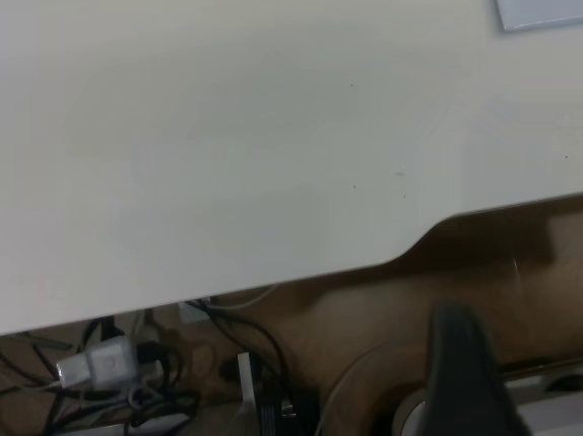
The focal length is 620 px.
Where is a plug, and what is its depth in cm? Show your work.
Position in the image: (103, 365)
Edges: (88, 347), (105, 388)
Size in the image = √((105 − 88)² + (388 − 347)²) = 44 px
Physical size ≈ 8.0 cm
Distance from the camera = focal length × physical size ÷ size in the image = 620 × 8.0 ÷ 44 = 112.7 cm
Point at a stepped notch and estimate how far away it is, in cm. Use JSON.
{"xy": [415, 243], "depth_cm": 44.2}
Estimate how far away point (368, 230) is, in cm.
44.1
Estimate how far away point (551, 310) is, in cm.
124.8
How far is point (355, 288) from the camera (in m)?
1.24
